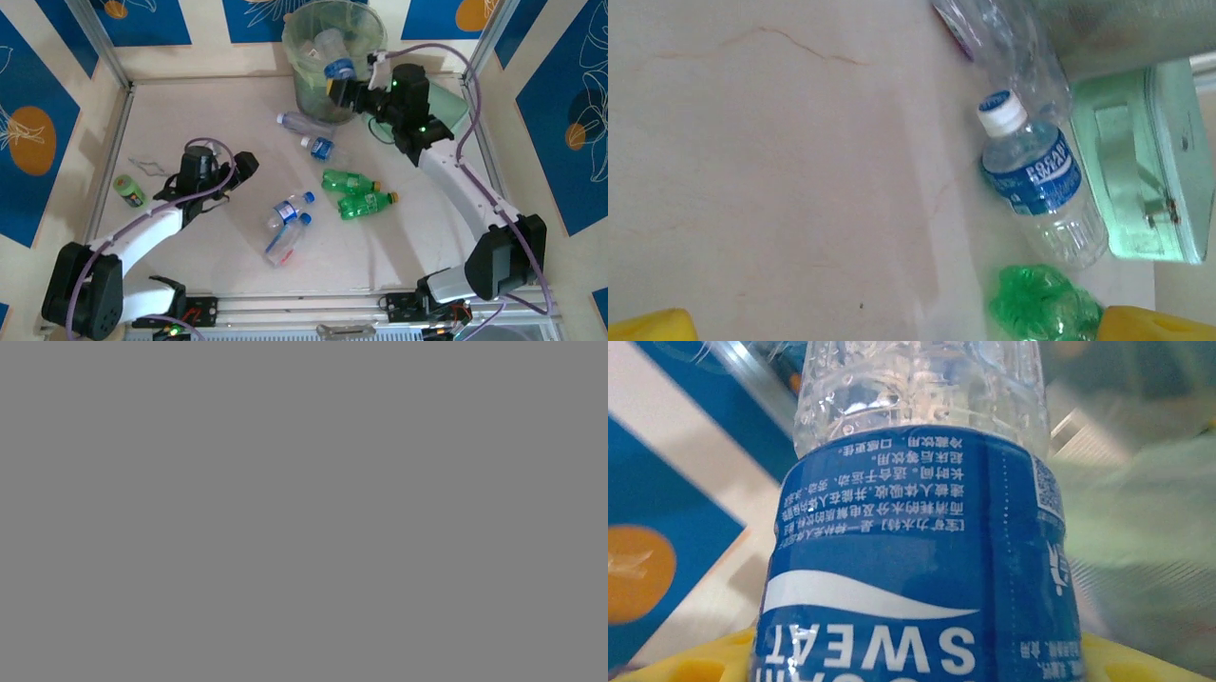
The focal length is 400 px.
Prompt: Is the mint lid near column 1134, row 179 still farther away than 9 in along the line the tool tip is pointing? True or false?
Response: true

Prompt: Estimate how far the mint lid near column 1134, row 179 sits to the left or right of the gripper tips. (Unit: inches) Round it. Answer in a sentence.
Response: It's 10 in to the right.

